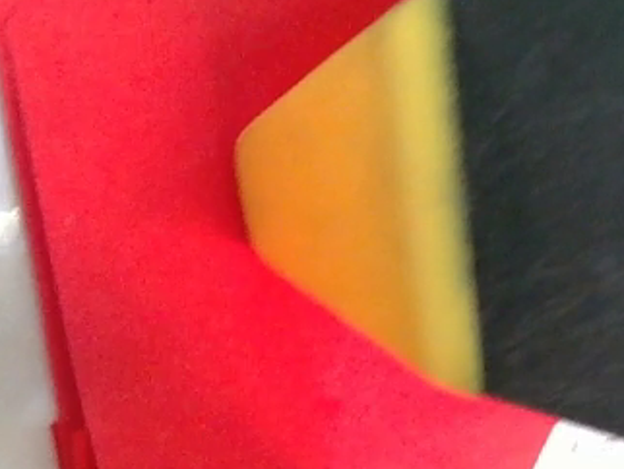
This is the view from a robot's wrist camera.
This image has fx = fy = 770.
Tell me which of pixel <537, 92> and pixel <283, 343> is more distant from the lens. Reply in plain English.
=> Looks like pixel <283, 343>.
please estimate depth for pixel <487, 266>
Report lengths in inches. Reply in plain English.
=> I'd estimate 2.3 inches.
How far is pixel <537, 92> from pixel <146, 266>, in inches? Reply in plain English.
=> About 2.1 inches, straight-line.
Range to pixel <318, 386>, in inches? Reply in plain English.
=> It's roughly 4.1 inches from the lens.
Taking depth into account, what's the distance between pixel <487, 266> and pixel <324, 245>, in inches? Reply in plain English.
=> ~0.9 inches
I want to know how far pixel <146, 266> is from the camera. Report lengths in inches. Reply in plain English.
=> About 3.6 inches.
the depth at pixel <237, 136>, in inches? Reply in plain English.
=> Roughly 3.8 inches from the viewpoint.
